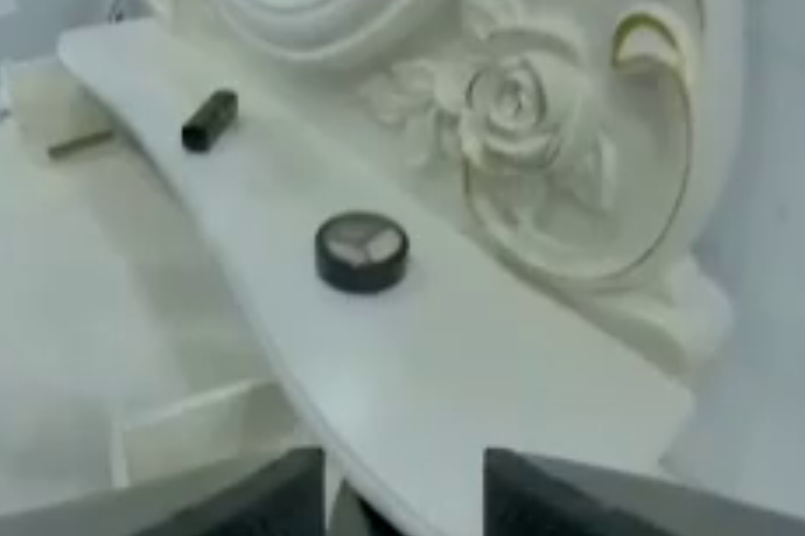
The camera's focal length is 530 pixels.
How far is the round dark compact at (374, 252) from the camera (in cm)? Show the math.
Actual span ≈ 4.6 cm
Endpoints: (316, 252), (407, 252)
Apparent span = 407 - 316 = 91 px
Distance from the camera = focal length · actual span / apparent span = 530 · 4.6 / 91 = 26.8 cm
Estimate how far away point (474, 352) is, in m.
0.24
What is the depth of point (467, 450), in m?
0.20
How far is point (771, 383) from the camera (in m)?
0.21
